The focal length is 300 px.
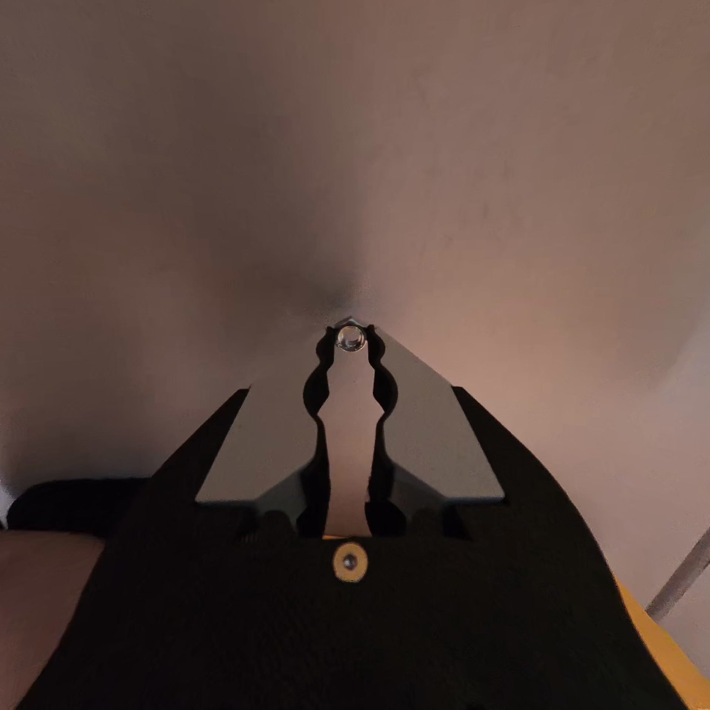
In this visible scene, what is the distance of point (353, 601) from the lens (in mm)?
46

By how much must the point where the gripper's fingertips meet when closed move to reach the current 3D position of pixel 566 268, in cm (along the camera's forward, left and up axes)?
(0.6, -11.4, 3.3)

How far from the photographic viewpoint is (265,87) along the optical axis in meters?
0.127

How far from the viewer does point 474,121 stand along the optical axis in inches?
5.20

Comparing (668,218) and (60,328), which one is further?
(60,328)

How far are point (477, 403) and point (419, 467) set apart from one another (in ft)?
0.100

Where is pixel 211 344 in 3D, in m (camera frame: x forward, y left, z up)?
(0.179, 0.086, 0.006)

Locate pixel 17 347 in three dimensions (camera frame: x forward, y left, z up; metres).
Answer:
(0.179, 0.203, 0.005)

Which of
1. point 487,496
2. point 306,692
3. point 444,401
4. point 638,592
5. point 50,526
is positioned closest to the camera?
point 306,692

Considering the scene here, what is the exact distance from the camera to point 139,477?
224 mm

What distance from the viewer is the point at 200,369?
0.610 ft

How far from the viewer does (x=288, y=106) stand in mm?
130

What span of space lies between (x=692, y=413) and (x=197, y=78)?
336 millimetres

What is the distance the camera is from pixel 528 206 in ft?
0.480

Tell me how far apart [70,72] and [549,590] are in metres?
0.233

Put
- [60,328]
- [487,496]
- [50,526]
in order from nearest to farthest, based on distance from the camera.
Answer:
[487,496] → [60,328] → [50,526]

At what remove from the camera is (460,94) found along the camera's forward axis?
5.04 inches

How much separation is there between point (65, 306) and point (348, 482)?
0.209 m

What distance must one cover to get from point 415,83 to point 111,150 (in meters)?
0.140

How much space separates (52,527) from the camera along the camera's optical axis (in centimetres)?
21.9

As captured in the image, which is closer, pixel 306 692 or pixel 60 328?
pixel 306 692

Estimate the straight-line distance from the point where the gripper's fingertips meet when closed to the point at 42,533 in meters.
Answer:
0.279

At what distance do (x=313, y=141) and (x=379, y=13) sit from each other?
5.0 cm

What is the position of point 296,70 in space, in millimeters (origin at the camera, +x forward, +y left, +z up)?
(125, 24, 119)

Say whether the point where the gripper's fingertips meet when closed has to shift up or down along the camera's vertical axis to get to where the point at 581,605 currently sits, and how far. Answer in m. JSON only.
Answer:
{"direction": "down", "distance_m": 0.054}

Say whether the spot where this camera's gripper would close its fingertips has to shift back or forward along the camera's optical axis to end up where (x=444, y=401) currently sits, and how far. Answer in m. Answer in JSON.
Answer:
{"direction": "back", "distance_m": 0.063}

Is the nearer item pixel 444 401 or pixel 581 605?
pixel 581 605
